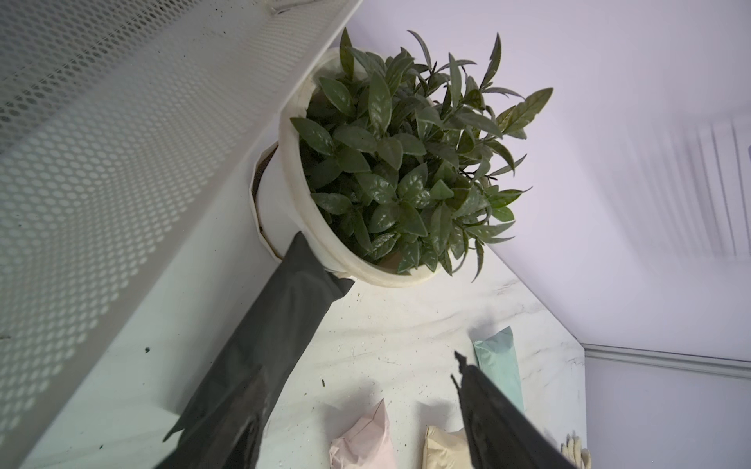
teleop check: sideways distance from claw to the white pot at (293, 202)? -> 4 cm left, more or less.
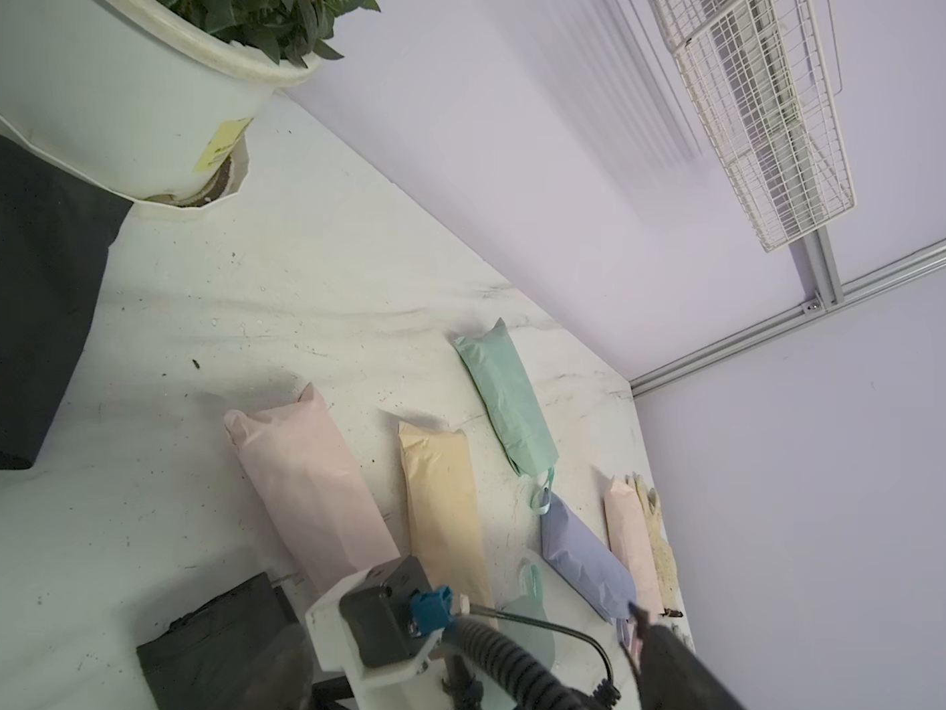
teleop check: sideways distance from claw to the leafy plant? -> 11 cm left, more or less.
